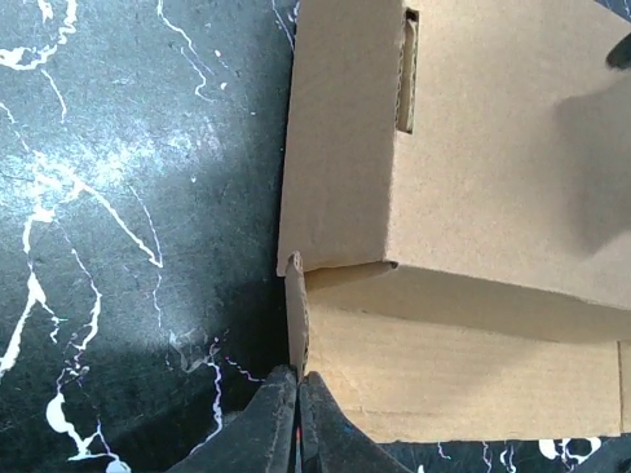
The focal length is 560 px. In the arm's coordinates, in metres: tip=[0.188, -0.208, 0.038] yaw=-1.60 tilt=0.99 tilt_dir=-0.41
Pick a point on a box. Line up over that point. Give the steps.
Box: at (511, 177)
Spot straight below the gripper: (257, 374)
Gap right in the image ≈ 0.047 m
Gap up in the image ≈ 0.054 m
Image right, in the arm's axes = (cos(yaw), sin(yaw)) = (cos(-1.60), sin(-1.60)) = (-0.029, -1.000)
Image up, in the arm's axes = (-sin(yaw), cos(yaw)) = (1.000, -0.029)
Move = gap right * image right + gap up * image up = 0.047 * (-0.029, -1.000) + 0.054 * (1.000, -0.029) = (0.053, -0.049) m
Goal = tip + move = (0.188, -0.208) + (0.053, -0.049) = (0.241, -0.257) m
Distance to move = sqrt(0.053^2 + (-0.049)^2) = 0.072 m
Lined up before moving (within 0.02 m)? 0.072 >= 0.02, so no
